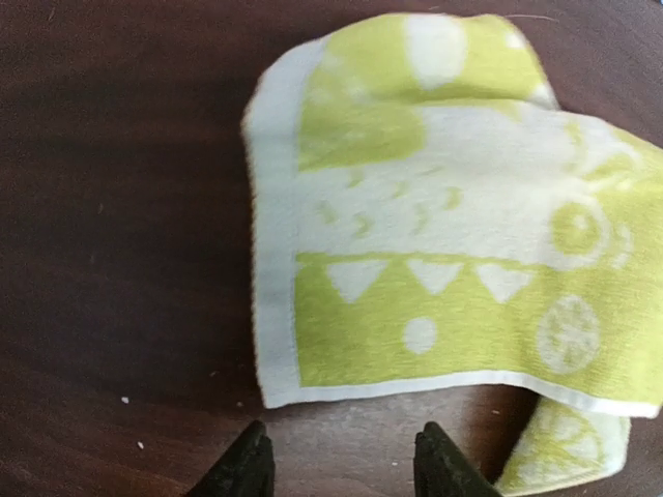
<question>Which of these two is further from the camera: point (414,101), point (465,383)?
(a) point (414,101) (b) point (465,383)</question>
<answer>b</answer>
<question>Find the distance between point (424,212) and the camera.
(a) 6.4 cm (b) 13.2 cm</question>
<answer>b</answer>
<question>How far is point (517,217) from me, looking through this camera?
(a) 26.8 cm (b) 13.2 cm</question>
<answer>b</answer>
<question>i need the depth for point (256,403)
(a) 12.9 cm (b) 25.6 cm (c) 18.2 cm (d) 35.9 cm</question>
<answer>a</answer>
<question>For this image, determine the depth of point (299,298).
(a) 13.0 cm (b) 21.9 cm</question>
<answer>a</answer>
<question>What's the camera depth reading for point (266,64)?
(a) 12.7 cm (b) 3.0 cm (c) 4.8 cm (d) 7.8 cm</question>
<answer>a</answer>
